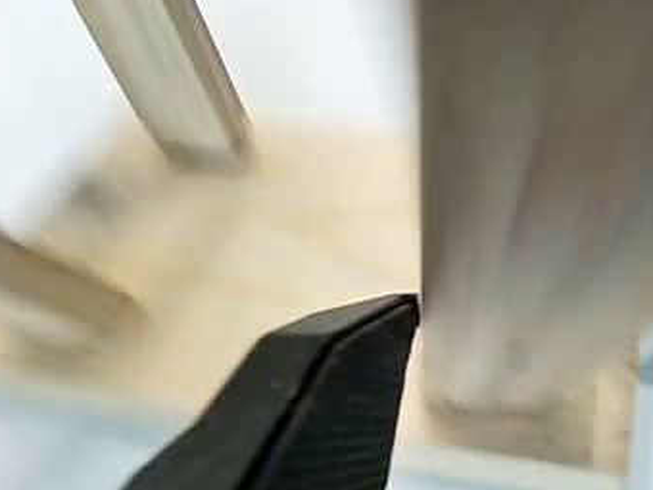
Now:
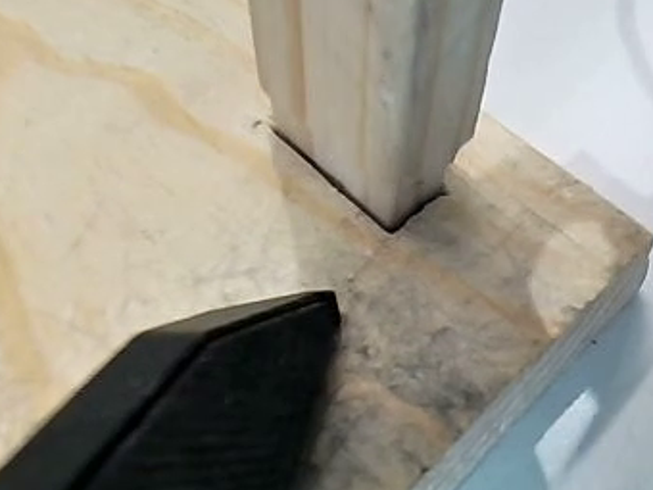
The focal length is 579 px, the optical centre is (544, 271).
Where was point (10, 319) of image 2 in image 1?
[426, 441]
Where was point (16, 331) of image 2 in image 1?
[433, 445]
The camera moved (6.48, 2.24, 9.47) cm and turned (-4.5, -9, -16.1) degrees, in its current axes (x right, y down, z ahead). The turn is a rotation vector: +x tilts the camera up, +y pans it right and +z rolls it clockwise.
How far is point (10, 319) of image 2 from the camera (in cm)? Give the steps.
In image 1: (426, 441)
Lens distortion: small
Corrected for the turn = (426, 441) rotated by (4.5, 9, 16.1) degrees = (484, 365)
Disparity in x = 484 − 10 = 474 px
Pixels from centre = 484 − 544 = -60 px
Depth = (focal length × move right − pixels from centre × move ahead) / disparity = (579 × 6.48 − (-60) × 9.47) / 474 = (3751.92 − (-568.2)) / 474 = 4320.12 / 474 = 9.1 cm
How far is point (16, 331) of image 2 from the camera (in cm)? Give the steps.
In image 1: (433, 445)
Lens distortion: small
Corrected for the turn = (433, 445) rotated by (4.5, 9, 16.1) degrees = (490, 370)
Disparity in x = 490 − 16 = 474 px
Pixels from centre = 490 − 544 = -54 px
Depth = (focal length × move right − pixels from centre × move ahead) / disparity = (579 × 6.48 − (-54) × 9.47) / 474 = (3751.92 − (-511.38)) / 474 = 4263.3 / 474 = 9.0 cm
